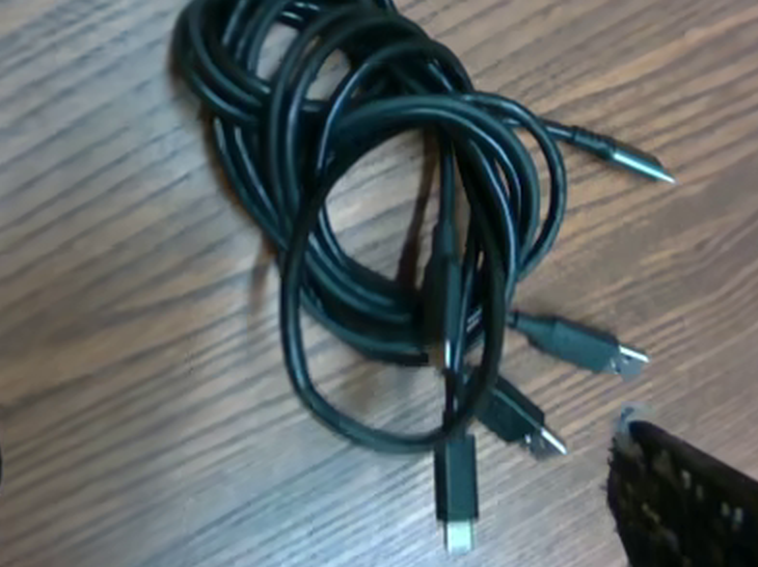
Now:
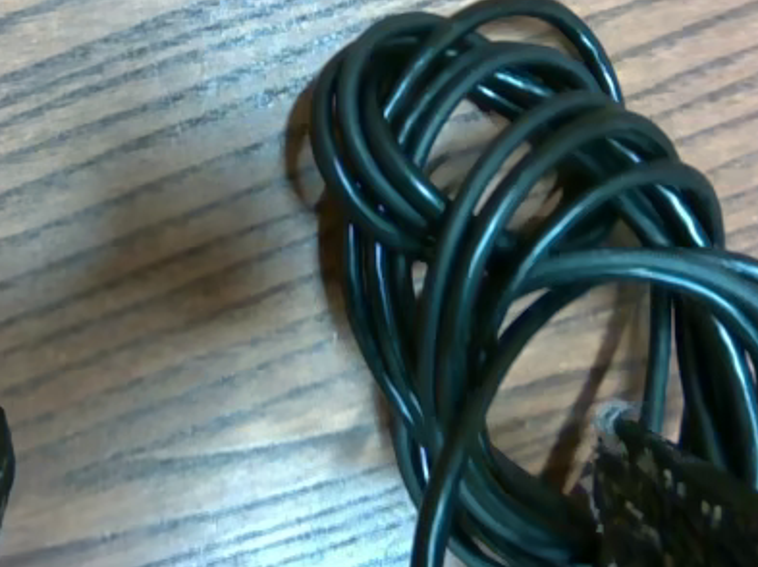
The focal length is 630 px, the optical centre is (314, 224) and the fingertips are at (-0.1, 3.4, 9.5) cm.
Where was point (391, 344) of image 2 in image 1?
[259, 192]
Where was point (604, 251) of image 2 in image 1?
[379, 101]
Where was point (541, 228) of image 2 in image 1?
[336, 94]
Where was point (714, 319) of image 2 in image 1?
[464, 135]
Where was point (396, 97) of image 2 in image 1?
[229, 29]
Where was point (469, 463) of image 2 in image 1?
[312, 242]
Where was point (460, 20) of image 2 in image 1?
out of view
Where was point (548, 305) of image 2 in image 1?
[359, 147]
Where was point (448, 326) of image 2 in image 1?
[283, 164]
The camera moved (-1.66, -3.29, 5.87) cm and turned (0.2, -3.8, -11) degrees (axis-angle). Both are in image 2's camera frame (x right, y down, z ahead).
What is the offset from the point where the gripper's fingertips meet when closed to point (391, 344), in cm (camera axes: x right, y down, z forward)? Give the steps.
Match in image 1: (259, 192)
Lens distortion: small
With the camera's turn undone = (259, 192) rotated by (-0.2, 3.8, 11) degrees = (308, 188)
Disparity in y = 188 - 344 = -156 px
Pixels from centre = 188 - 224 = -36 px
Depth = (focal length * move down - pixels from centre * move ahead) / disparity = (630 * (-3.29) - (-36) * 5.87) / (-156) = (-2072.7 - (-211.32)) / (-156) = -1861.38 / (-156) = 11.9 cm
Right of the camera = (x - centre x) * depth / focal length = (391 - 314) * 11.9 / 630 = 1.5 cm
Down from the camera = (y - centre y) * depth / focal length = (344 - 224) * 11.9 / 630 = 2.3 cm
Offset = (right, down, depth) - fingertips = (1.5, 2.3, 11.9) - (-0.1, 3.4, 9.5) = (1.6, -1.1, 2.4) cm
Between the fingers? no
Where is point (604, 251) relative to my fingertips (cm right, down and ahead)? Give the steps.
Match in image 1: (379, 101)
Lens distortion: small
With the camera's turn undone = (379, 101) rotated by (-0.2, 3.8, 11) degrees = (444, 121)
Disparity in x = 444 - 604 = -160 px
Pixels from centre = 444 - 314 = 130 px
Depth = (focal length * move right - pixels from centre * move ahead) / disparity = (630 * (-1.66) - 130 * 5.87) / (-160) = (-1045.8 - 763.1) / (-160) = -1808.9 / (-160) = 11.3 cm
Right of the camera = (x - centre x) * depth / focal length = (604 - 314) * 11.3 / 630 = 5.2 cm
Down from the camera = (y - centre y) * depth / focal length = (251 - 224) * 11.3 / 630 = 0.5 cm
Offset = (right, down, depth) - fingertips = (5.2, 0.5, 11.3) - (-0.1, 3.4, 9.5) = (5.3, -2.9, 1.8) cm
Between the fingers? no
